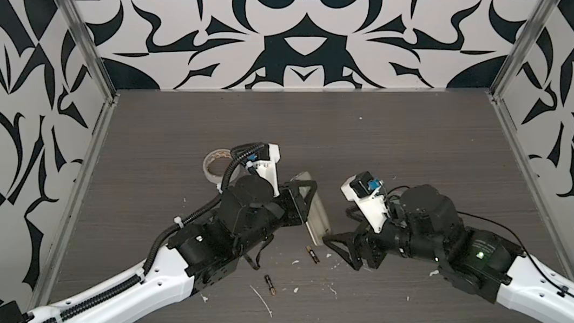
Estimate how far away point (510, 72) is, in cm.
119.1
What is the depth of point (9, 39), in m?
0.836
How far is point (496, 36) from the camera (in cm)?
113.7
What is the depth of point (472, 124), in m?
1.187
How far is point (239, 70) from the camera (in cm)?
121.2
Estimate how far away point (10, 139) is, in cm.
84.4
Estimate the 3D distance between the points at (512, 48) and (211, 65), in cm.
86.2
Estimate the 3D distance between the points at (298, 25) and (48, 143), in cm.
69.0
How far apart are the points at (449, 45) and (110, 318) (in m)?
1.051
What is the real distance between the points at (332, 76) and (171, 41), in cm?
47.7
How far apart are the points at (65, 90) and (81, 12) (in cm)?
20.5
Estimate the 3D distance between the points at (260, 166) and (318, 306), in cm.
36.2
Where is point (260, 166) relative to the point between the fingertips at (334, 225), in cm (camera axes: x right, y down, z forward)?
-13.0, -11.1, -6.0
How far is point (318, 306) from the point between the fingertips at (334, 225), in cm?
22.0
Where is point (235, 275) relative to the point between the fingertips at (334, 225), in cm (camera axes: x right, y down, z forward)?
-16.0, 3.8, -15.1
